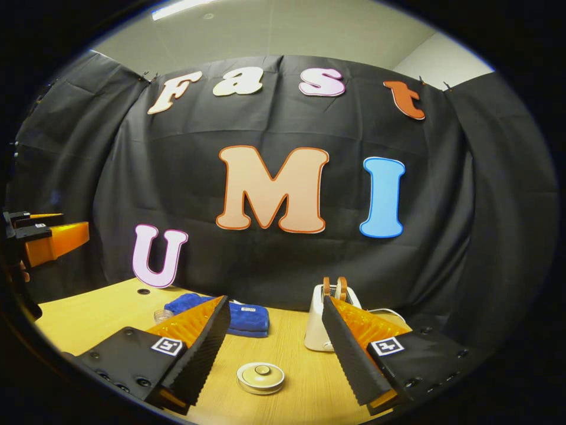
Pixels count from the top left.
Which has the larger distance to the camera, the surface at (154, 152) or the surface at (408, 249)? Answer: the surface at (154, 152)
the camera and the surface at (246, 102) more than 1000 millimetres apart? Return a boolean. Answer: false
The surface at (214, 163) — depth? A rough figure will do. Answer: about 637 millimetres
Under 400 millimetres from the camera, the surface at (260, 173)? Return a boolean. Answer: false
